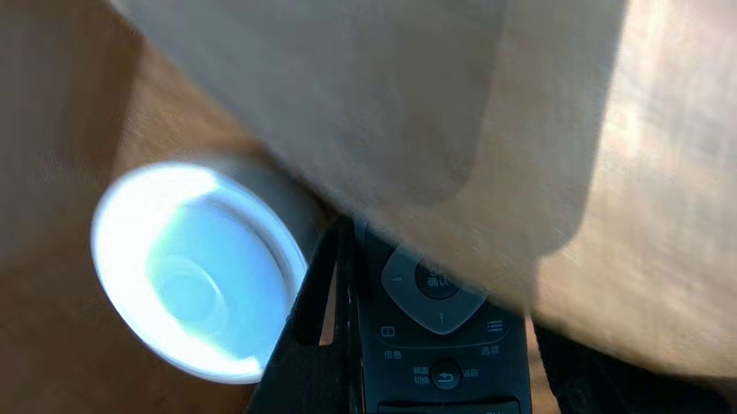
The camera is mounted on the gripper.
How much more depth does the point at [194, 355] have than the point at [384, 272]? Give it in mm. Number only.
53
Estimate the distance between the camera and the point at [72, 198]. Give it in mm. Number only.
155
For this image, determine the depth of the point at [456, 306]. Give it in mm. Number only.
84
